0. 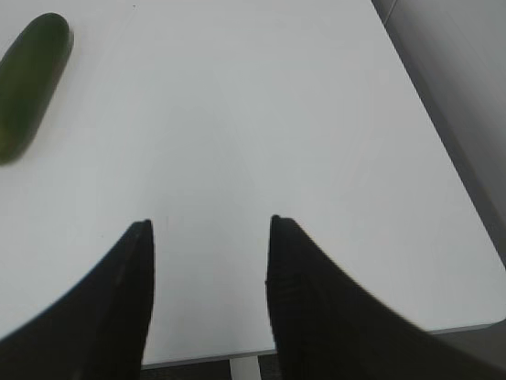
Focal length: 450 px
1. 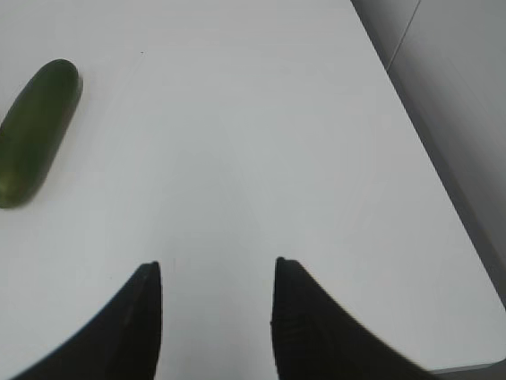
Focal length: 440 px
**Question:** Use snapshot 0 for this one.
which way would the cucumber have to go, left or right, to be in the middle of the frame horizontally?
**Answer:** right

